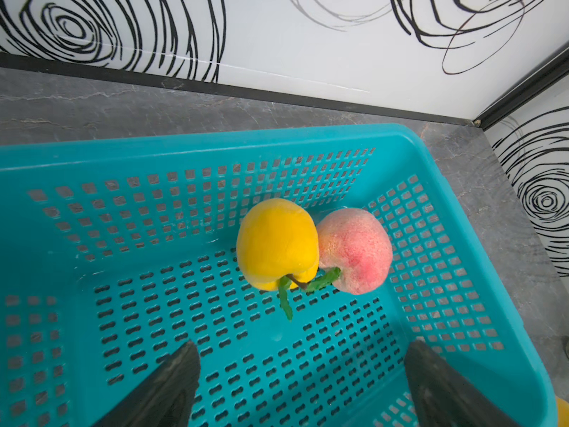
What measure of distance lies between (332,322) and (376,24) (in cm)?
36.3

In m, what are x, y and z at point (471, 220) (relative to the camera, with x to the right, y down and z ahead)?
(0.321, 0.012, 0.387)

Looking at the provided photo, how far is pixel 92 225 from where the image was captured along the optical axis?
6.47 inches

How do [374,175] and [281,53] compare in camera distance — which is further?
[281,53]

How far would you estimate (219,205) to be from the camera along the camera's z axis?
20.2 centimetres

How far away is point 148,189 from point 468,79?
0.58m

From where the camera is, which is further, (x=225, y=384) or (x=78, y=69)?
(x=78, y=69)

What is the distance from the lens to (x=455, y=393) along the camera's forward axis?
63 mm

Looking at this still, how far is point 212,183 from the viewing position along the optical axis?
0.18 meters

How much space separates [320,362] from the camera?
0.740 ft

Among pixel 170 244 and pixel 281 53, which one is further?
pixel 281 53

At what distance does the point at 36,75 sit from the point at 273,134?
248 mm

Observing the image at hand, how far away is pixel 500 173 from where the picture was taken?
1.565 feet

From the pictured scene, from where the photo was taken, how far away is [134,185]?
154 mm

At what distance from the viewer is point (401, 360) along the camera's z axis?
255mm

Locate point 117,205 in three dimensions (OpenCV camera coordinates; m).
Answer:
(-0.106, -0.005, 0.160)

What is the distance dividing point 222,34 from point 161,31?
0.07 meters

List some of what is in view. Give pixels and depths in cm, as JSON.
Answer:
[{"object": "basket", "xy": [221, 144], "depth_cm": 15.9}, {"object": "pink peach", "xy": [356, 251], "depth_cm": 20.3}, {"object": "yellow peach", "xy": [276, 243], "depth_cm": 18.5}]
